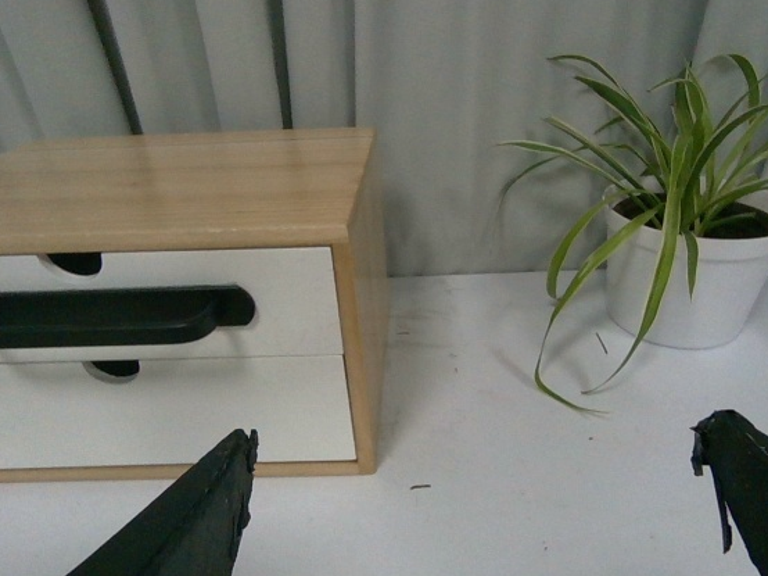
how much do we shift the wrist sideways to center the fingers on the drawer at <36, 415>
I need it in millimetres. 277 mm to the left to line up with the drawer at <36, 415>.
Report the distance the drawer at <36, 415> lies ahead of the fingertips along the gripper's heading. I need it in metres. That'd be 0.224 m.
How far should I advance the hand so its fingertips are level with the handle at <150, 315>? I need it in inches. Around 7.9 in forward.
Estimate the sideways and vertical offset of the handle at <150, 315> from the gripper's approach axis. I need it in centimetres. To line the gripper up with the handle at <150, 315> in its own frame, it should move 16.2 cm to the left and 9.6 cm down.
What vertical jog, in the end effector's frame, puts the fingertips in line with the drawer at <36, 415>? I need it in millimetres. In the gripper frame, the vertical correction needed to align with the drawer at <36, 415> is 194 mm down.
